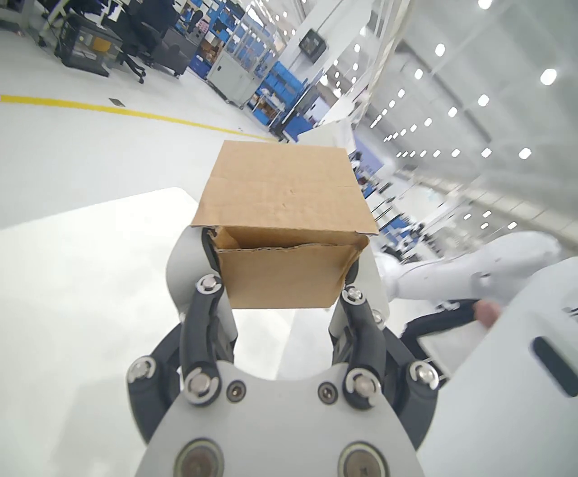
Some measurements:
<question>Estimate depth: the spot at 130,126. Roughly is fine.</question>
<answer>It's about 76 inches away.</answer>
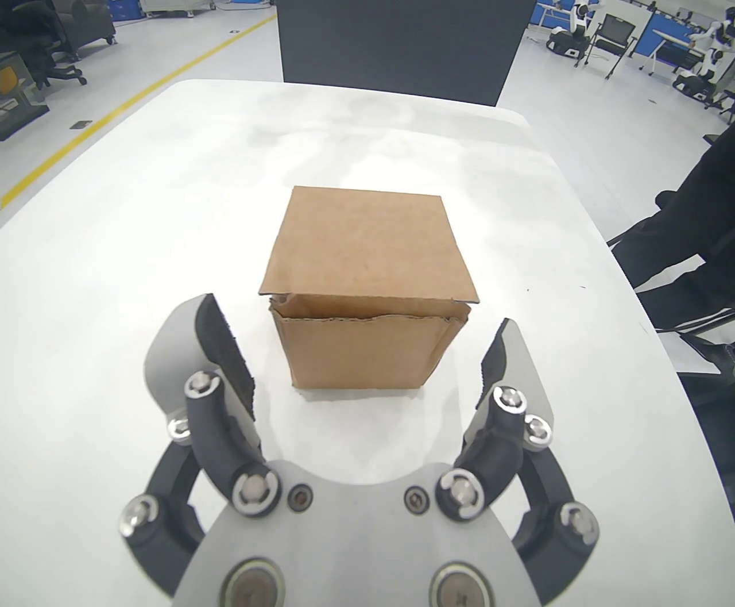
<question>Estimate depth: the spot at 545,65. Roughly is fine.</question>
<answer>It's about 140 inches away.</answer>
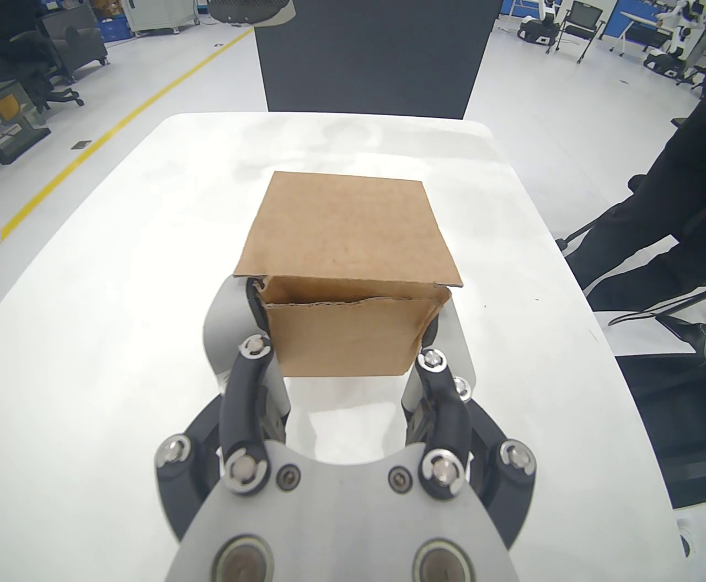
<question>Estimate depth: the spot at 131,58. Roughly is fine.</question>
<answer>It's about 121 inches away.</answer>
